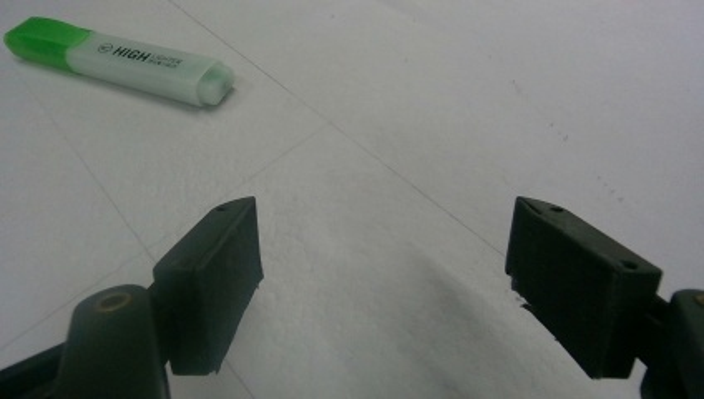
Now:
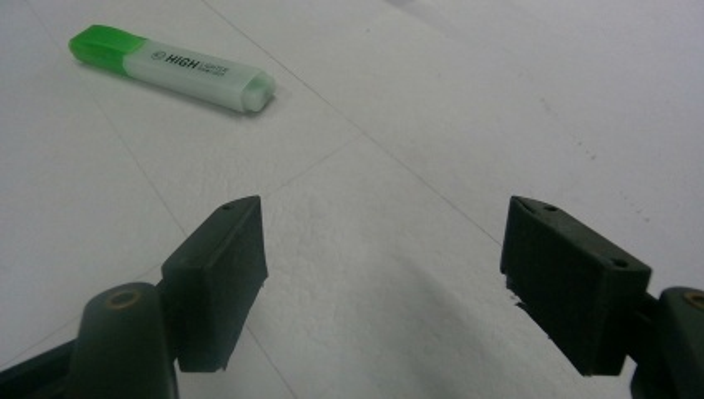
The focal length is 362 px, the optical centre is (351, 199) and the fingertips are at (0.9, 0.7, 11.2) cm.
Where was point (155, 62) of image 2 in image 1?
[101, 55]
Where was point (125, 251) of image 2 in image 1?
[72, 262]
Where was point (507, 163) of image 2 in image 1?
[479, 148]
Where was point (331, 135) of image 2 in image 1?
[295, 126]
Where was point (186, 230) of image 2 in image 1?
[141, 235]
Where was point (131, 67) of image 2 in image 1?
[75, 62]
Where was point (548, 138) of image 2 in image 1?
[520, 121]
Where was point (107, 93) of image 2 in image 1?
[50, 92]
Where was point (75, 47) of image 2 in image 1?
[12, 42]
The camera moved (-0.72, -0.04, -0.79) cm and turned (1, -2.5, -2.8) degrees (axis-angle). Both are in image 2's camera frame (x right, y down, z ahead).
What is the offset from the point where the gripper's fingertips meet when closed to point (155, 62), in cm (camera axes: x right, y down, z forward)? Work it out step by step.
Same point in image 1: (101, 55)
Lens distortion: small
With the camera's turn undone = (101, 55) rotated by (-1, 2.5, 2.8) degrees = (132, 55)
Disparity in x = 132 − 155 = -23 px
Pixels from centre = 132 − 351 = -219 px
Depth = (focal length × move right − pixels from centre × move ahead) / disparity = (362 × (-0.72) − (-219) × (-0.79)) / (-23) = (-260.64 − 173.01) / (-23) = -433.65 / (-23) = 18.9 cm
Right of the camera = (x − centre x) × depth / focal length = (155 − 351) × 18.9 / 362 = -10.2 cm
Down from the camera = (y − centre y) × depth / focal length = (62 − 199) × 18.9 / 362 = -7.2 cm
Offset = (right, down, depth) − fingertips = (-10.2, -7.2, 18.9) − (0.9, 0.7, 11.2) = (-11.1, -7.9, 7.7) cm
Between the fingers? no
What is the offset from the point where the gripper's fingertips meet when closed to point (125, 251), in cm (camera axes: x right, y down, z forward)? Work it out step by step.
Same point in image 1: (72, 262)
Lens distortion: small
With the camera's turn undone = (72, 262) rotated by (-1, 2.5, 2.8) degrees = (93, 253)
Disparity in x = 93 − 125 = -32 px
Pixels from centre = 93 − 351 = -258 px
Depth = (focal length × move right − pixels from centre × move ahead) / disparity = (362 × (-0.72) − (-258) × (-0.79)) / (-32) = (-260.64 − 203.82) / (-32) = -464.46 / (-32) = 14.5 cm
Right of the camera = (x − centre x) × depth / focal length = (125 − 351) × 14.5 / 362 = -9.1 cm
Down from the camera = (y − centre y) × depth / focal length = (251 − 199) × 14.5 / 362 = 2.1 cm
Offset = (right, down, depth) − fingertips = (-9.1, 2.1, 14.5) − (0.9, 0.7, 11.2) = (-10.0, 1.4, 3.3) cm
Between the fingers? no
